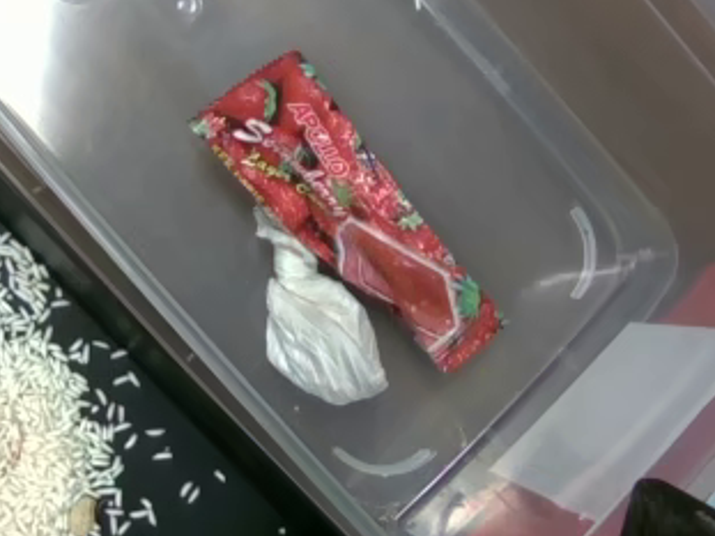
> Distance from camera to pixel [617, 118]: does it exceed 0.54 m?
No.
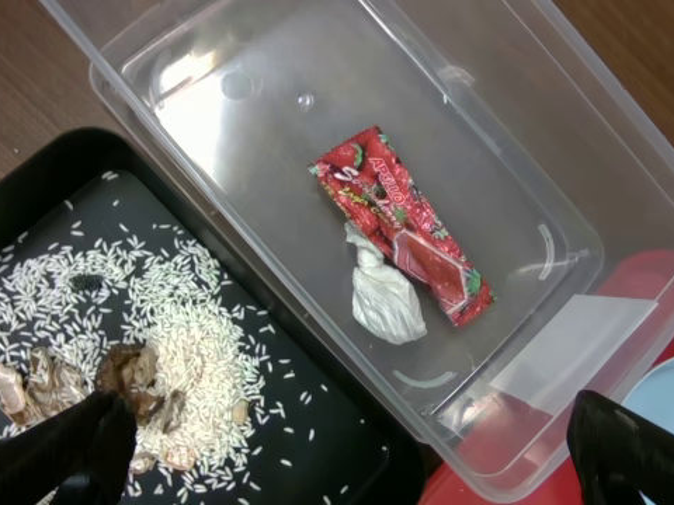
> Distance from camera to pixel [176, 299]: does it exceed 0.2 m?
Yes.
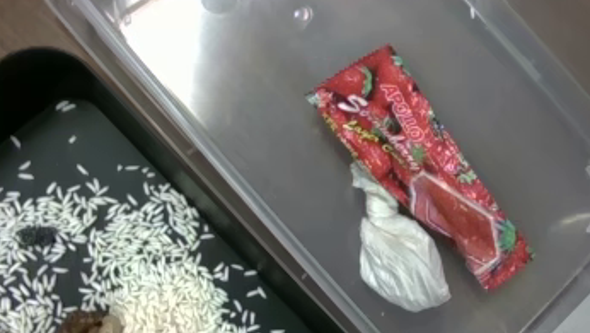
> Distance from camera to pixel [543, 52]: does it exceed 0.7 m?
No.
